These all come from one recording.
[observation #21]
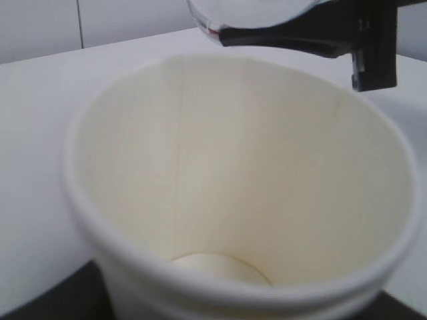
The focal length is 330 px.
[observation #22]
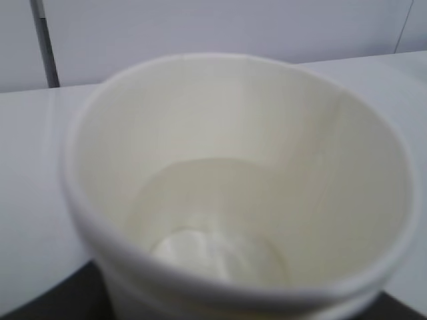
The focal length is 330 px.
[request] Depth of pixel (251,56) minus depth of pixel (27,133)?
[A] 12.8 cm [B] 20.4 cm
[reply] A
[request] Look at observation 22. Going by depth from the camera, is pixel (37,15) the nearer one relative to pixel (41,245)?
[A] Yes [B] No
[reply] B
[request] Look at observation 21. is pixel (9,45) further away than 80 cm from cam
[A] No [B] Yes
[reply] A
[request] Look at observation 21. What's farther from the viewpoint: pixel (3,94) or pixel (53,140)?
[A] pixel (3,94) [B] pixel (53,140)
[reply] A
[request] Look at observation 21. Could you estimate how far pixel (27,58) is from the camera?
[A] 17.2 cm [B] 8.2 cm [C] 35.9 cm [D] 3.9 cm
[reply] C
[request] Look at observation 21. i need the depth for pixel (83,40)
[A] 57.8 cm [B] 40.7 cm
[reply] B
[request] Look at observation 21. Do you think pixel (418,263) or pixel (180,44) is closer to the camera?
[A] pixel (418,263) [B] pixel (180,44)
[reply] A
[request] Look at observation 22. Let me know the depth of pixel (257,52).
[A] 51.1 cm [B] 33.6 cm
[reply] B
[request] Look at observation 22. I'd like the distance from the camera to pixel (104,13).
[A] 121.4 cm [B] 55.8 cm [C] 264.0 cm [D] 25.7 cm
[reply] D
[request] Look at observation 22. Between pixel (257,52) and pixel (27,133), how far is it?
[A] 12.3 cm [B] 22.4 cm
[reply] B
